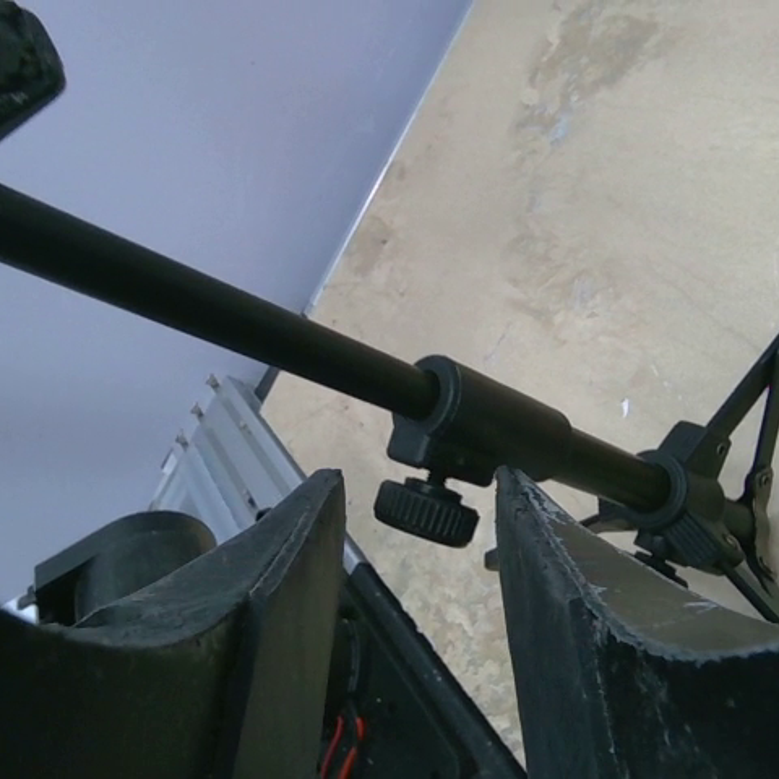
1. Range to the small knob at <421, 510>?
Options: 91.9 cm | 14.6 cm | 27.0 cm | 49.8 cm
14.6 cm
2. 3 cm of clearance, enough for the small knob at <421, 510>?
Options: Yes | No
Yes
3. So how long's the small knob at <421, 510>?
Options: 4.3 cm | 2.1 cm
2.1 cm
